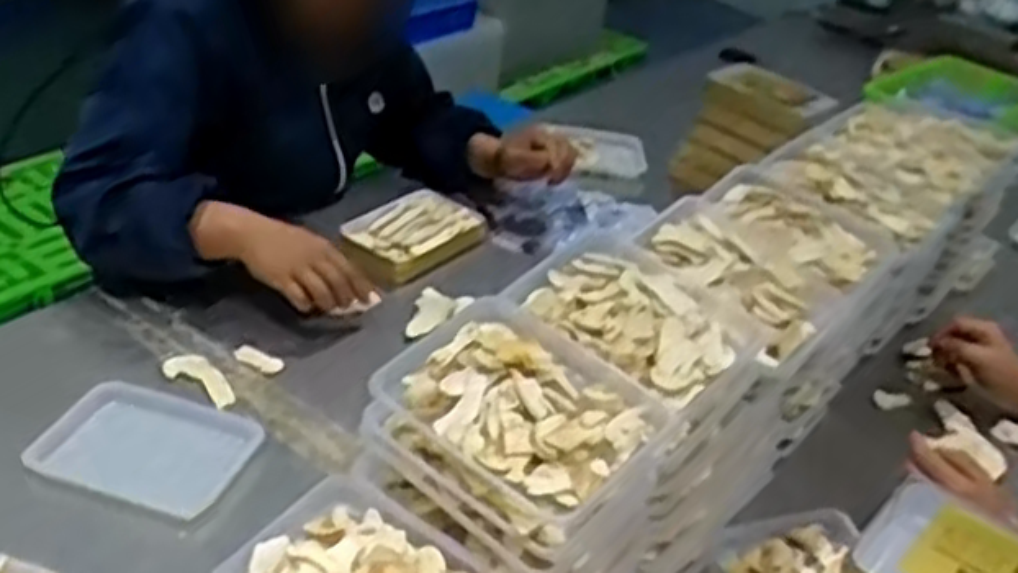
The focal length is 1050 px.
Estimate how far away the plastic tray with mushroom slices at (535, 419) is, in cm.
72.7
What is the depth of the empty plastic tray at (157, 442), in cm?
99.7
